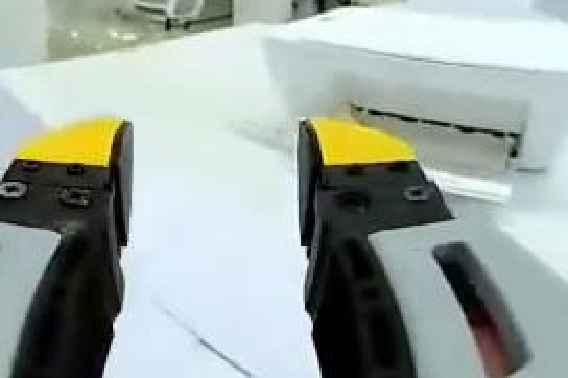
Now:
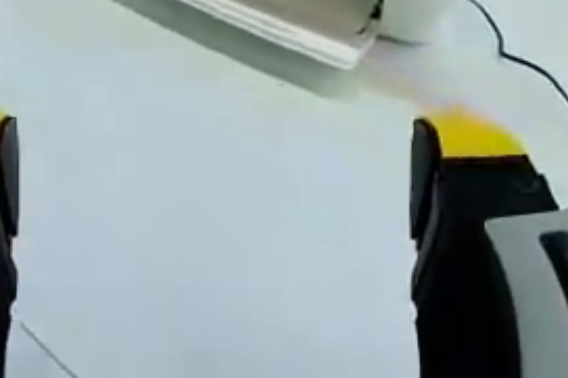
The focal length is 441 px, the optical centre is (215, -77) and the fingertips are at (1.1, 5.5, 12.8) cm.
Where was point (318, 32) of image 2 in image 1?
[472, 176]
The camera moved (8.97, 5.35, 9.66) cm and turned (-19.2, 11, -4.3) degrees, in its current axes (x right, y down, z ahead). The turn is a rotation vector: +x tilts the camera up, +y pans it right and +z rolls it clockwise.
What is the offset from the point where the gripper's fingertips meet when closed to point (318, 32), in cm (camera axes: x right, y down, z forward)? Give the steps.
In image 1: (472, 176)
Lens distortion: too large to triangulate
Depth ≈ 36.8 cm
Right of the camera ≈ 9.0 cm
Down from the camera ≈ 9.5 cm
Offset = (right, down, depth) − fingertips = (9.0, 9.5, 36.8) − (1.1, 5.5, 12.8) = (7.9, 4.0, 24.0) cm
Is that point where the fingertips would close? no
